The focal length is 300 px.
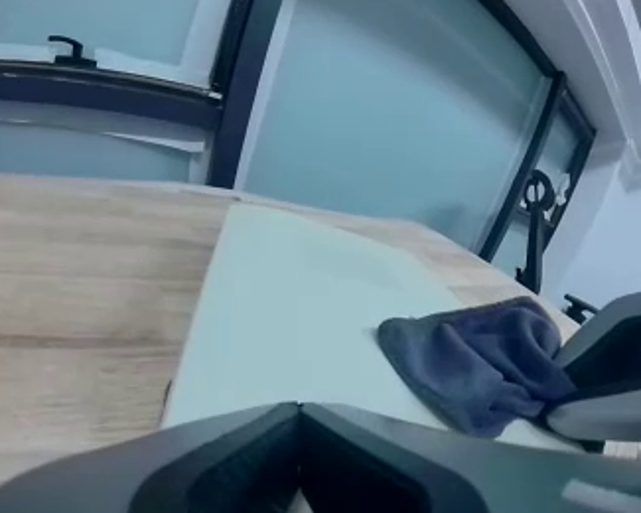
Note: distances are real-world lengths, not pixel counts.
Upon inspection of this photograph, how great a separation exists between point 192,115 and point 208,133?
7.5 centimetres

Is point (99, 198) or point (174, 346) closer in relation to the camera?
point (174, 346)

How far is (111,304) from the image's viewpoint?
208mm

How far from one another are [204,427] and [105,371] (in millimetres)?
129

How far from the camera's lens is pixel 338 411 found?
0.095m

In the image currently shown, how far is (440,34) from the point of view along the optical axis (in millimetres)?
1034

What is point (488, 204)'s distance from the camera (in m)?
1.719

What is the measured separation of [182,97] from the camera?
2.357ft

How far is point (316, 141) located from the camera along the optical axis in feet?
3.384

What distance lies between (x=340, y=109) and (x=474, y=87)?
0.751 meters

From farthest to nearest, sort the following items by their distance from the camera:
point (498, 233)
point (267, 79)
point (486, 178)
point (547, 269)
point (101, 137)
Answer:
point (547, 269) → point (498, 233) → point (486, 178) → point (267, 79) → point (101, 137)

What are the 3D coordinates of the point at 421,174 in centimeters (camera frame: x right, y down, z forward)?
(46.9, -38.0, 133.8)

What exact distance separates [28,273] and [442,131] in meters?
1.477

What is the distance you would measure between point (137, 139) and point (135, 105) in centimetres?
10.5

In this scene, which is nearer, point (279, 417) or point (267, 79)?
point (279, 417)

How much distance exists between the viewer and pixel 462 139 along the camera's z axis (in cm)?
135.8

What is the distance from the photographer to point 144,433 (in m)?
0.133

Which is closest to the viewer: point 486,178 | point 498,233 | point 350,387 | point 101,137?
point 350,387

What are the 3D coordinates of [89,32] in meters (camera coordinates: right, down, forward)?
(-0.611, -0.616, 0.559)

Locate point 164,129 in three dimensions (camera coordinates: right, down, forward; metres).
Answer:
(-0.447, -0.374, 0.760)

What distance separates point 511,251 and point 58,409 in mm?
2546

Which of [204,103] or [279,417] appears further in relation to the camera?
[204,103]

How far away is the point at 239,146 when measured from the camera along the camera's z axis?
0.822 meters
